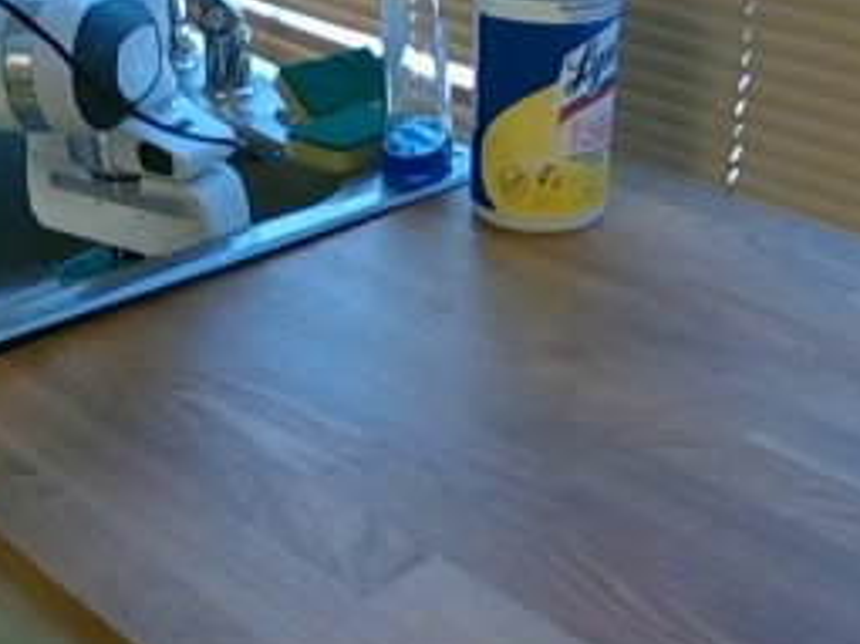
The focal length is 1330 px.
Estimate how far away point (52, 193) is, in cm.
105.3
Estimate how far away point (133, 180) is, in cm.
98.8
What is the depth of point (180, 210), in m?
0.989
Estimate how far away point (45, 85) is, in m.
0.840
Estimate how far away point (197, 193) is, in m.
0.957
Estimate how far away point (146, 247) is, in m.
1.026
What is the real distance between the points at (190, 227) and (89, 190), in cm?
10.3
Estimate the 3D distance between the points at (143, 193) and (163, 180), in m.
0.043
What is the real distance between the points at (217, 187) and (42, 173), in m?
0.174
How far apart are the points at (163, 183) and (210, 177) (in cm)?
3.5
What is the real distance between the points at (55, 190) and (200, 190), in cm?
16.2
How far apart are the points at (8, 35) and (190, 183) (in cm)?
16.8
